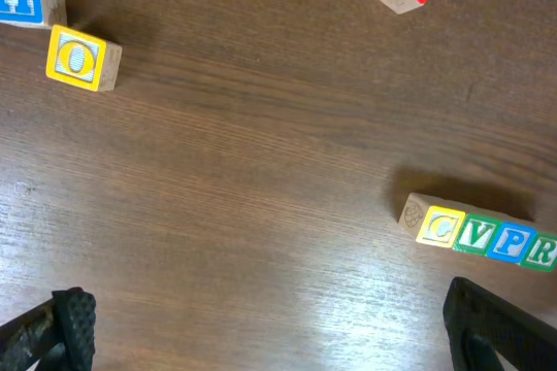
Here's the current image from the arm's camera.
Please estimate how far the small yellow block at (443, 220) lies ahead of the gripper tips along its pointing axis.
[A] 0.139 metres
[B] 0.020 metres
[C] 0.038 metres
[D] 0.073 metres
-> [A] 0.139 metres
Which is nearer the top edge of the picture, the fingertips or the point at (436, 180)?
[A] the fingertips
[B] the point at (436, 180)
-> [B] the point at (436, 180)
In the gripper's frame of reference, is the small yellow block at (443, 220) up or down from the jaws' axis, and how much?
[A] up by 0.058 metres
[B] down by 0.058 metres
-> [B] down by 0.058 metres
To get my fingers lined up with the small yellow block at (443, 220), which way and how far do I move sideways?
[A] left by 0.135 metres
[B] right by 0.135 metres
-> [B] right by 0.135 metres
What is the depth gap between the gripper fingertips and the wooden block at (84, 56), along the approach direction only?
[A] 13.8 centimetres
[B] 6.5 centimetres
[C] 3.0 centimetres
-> [A] 13.8 centimetres
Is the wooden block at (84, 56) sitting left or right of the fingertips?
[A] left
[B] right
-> [A] left
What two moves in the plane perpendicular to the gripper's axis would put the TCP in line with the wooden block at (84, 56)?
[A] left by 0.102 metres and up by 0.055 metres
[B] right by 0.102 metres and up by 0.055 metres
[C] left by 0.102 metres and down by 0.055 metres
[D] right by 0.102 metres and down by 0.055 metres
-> [A] left by 0.102 metres and up by 0.055 metres
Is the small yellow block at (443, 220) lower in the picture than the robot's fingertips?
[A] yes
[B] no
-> [B] no
